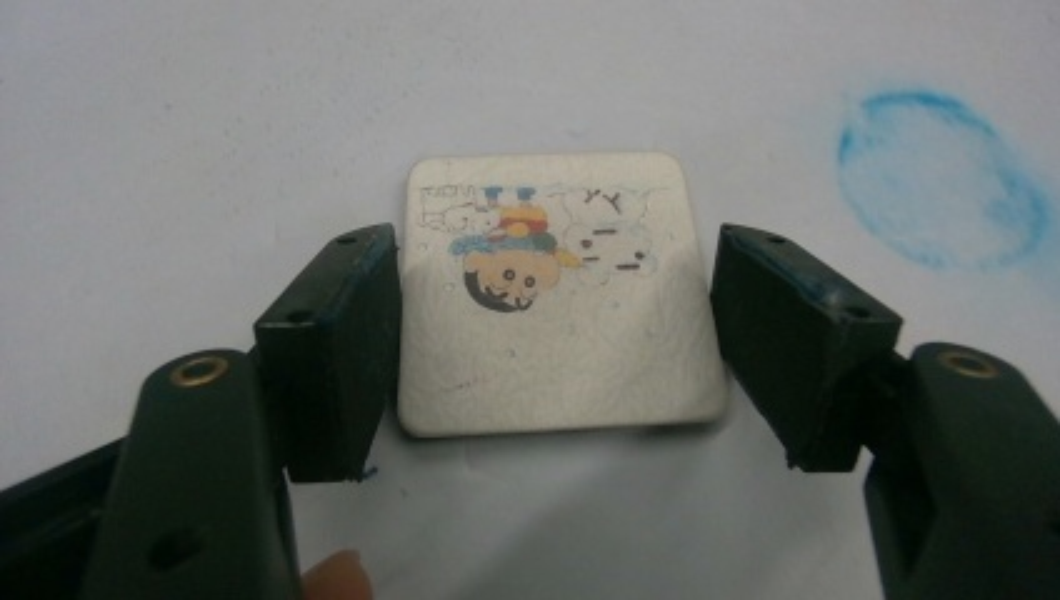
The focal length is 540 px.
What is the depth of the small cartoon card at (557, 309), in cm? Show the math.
True size ≈ 5.3 cm
Endpoints: (548, 155), (564, 429)
Size in the image = √((564 − 548)² + (429 − 155)²) = 274 px
Distance from the camera = focal length × true size / size in the image = 540 × 5.3 / 274 = 10.4 cm
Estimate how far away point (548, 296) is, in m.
0.103
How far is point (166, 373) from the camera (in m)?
0.066
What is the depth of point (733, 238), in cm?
9.0
